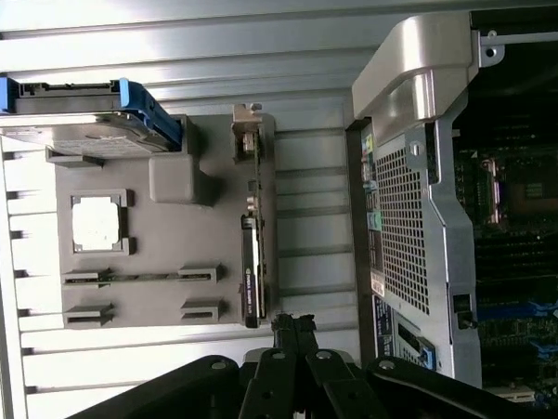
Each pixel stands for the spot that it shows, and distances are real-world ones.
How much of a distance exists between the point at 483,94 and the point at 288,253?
24.2cm

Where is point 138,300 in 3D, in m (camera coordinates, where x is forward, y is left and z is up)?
(0.359, 0.140, -0.091)

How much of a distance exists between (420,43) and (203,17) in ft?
0.806

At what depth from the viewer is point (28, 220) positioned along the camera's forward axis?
1.193ft

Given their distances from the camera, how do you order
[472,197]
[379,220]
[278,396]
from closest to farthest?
1. [278,396]
2. [379,220]
3. [472,197]

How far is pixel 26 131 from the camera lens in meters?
0.230

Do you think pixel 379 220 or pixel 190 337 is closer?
pixel 379 220

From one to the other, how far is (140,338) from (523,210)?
40.2cm

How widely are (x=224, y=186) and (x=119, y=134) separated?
0.427 feet

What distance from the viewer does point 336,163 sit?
0.372 m

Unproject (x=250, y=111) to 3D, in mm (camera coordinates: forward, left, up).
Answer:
(246, 19, 66)

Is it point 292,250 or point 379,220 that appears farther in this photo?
point 292,250

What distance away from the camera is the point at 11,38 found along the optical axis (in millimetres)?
367

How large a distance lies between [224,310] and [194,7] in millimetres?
305

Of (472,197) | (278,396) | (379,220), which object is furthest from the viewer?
(472,197)

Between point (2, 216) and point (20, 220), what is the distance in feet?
0.061

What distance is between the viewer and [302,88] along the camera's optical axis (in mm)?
372

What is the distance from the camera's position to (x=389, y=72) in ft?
0.746

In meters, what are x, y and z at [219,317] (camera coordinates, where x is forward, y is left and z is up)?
(0.346, 0.057, -0.103)

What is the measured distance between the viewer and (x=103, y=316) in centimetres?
34.0

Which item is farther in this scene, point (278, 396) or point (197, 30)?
point (197, 30)

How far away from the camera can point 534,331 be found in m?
0.360

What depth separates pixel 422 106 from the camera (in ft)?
0.700
